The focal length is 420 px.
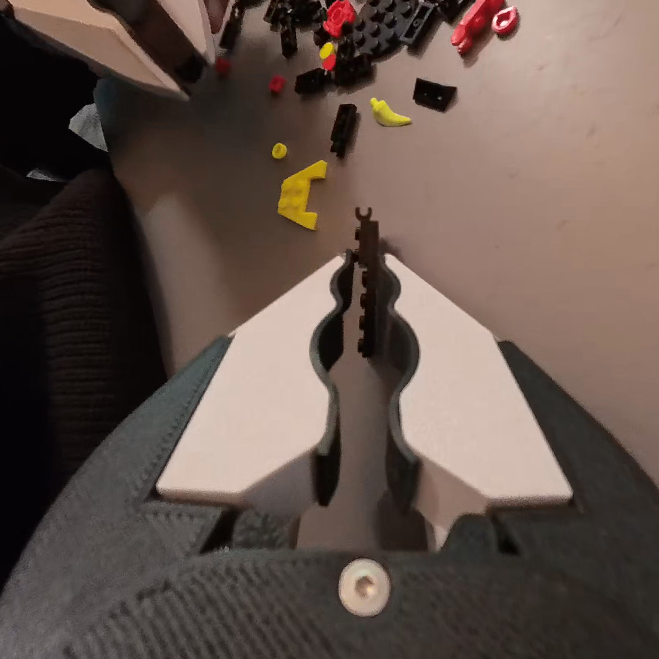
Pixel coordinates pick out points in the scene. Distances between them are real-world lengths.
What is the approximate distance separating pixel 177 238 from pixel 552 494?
0.255m

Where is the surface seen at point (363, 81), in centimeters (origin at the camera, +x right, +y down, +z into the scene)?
(1.6, -11.0, 17.7)

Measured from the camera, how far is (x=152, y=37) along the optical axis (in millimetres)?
134

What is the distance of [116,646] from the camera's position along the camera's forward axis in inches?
1.99

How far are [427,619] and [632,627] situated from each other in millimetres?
23

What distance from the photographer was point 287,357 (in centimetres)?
9.1

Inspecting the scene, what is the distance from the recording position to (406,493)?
0.077 meters

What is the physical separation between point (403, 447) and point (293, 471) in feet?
0.060

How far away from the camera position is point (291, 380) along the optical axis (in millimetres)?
85

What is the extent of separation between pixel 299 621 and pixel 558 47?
0.162 metres

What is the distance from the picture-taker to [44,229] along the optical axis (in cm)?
25.7

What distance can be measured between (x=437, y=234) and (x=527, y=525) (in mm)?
107

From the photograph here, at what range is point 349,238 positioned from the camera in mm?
175

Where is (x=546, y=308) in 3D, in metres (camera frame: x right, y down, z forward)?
(0.065, -0.007, 0.120)

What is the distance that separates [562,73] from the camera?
121mm

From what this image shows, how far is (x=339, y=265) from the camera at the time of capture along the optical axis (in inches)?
4.76

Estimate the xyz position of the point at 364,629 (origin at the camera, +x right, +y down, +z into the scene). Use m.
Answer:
(0.004, 0.032, 0.049)

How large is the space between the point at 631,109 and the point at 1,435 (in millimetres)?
275
